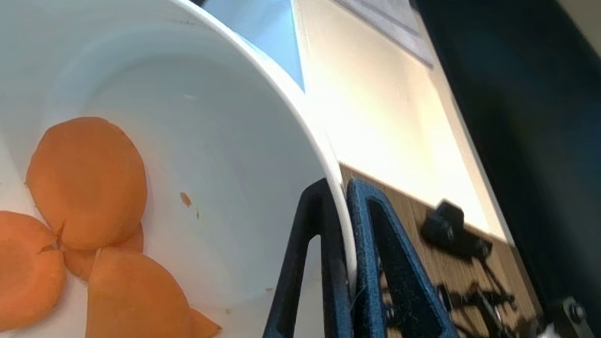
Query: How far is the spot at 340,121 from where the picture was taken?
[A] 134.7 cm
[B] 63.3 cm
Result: B
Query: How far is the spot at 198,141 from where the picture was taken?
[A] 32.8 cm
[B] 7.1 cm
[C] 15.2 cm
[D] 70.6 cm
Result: C
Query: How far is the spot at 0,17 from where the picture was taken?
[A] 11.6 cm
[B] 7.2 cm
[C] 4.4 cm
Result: A
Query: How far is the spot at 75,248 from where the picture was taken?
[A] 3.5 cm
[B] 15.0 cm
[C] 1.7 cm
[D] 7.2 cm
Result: B
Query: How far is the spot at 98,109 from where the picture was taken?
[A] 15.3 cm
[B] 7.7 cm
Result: A
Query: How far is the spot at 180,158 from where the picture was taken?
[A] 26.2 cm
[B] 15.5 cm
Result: B
